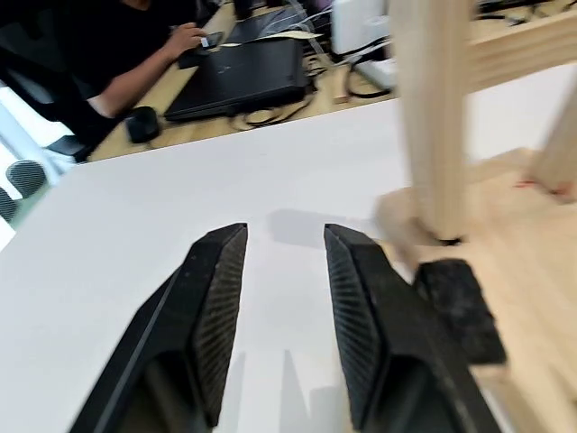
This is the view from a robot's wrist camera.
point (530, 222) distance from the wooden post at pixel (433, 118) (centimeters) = 12
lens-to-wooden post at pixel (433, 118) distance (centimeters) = 13
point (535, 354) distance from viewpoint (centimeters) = 14
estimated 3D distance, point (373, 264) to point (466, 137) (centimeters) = 12
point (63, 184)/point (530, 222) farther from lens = point (63, 184)
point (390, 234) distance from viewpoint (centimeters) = 22
